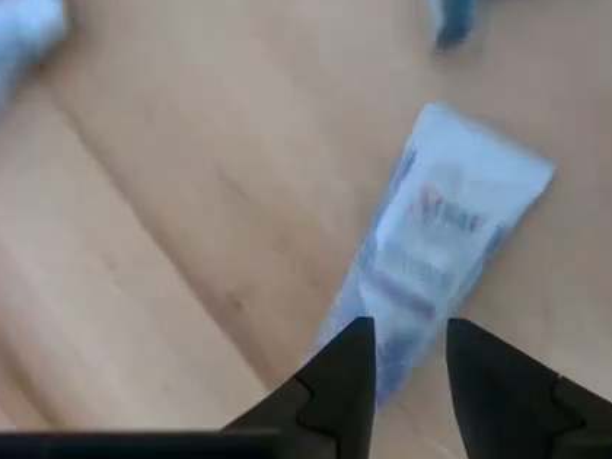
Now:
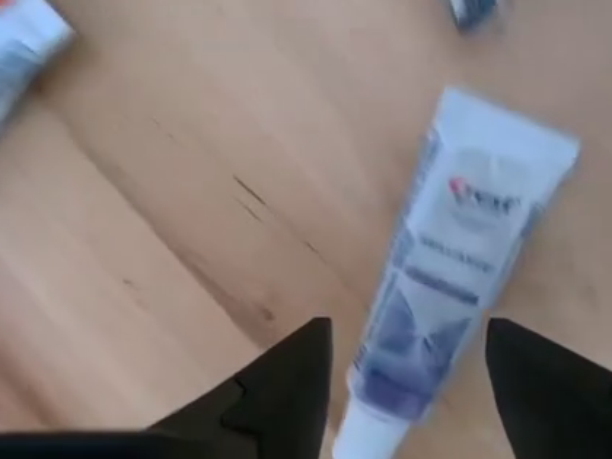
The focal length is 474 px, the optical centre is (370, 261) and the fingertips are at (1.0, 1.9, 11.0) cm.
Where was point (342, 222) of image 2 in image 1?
[316, 223]
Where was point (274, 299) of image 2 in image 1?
[245, 292]
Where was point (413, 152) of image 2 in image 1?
[391, 162]
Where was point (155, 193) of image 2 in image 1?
[141, 181]
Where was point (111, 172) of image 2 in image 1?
[105, 159]
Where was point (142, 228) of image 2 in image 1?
[126, 213]
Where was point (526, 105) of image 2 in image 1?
[500, 124]
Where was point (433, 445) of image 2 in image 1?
[384, 444]
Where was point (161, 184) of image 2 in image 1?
[147, 173]
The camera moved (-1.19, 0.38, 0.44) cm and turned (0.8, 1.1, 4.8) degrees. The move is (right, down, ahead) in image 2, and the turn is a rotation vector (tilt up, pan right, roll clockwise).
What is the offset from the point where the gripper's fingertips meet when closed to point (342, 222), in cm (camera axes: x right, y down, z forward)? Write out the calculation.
Match in image 1: (316, 223)
Lens distortion: small
Without the rotation = (316, 223) rotated by (-0.8, -1.1, -4.8) degrees = (304, 235)
Disparity in x = 304 - 342 = -38 px
Pixels from centre = 304 - 370 = -66 px
Depth = (focal length · move right - pixels from centre · move ahead) / disparity = (474 · (-1.19) - (-66) · 0.44) / (-38) = (-564.06 - (-29.04)) / (-38) = -535.02 / (-38) = 14.1 cm
Right of the camera = (x - centre x) · depth / focal length = (342 - 370) · 14.1 / 474 = -0.8 cm
Down from the camera = (y - centre y) · depth / focal length = (222 - 261) · 14.1 / 474 = -1.2 cm
From the fingertips = (right, down, depth) - fingertips = (-0.8, -1.2, 14.1) - (1.0, 1.9, 11.0) = (-1.8, -3.1, 3.1) cm
Is that point where the fingertips would close? no
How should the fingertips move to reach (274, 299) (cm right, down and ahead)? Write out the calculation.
Match in image 1: (245, 292)
Lens distortion: small
Without the rotation = (245, 292) rotated by (-0.8, -1.1, -4.8) degrees = (238, 310)
Disparity in x = 238 - 274 = -36 px
Pixels from centre = 238 - 370 = -132 px
Depth = (focal length · move right - pixels from centre · move ahead) / disparity = (474 · (-1.19) - (-132) · 0.44) / (-36) = (-564.06 - (-58.08)) / (-36) = -505.98 / (-36) = 14.1 cm
Right of the camera = (x - centre x) · depth / focal length = (274 - 370) · 14.1 / 474 = -2.9 cm
Down from the camera = (y - centre y) · depth / focal length = (299 - 261) · 14.1 / 474 = 1.1 cm
From the fingertips = (right, down, depth) - fingertips = (-2.9, 1.1, 14.1) - (1.0, 1.9, 11.0) = (-3.9, -0.8, 3.1) cm
Is that point where the fingertips would close? no
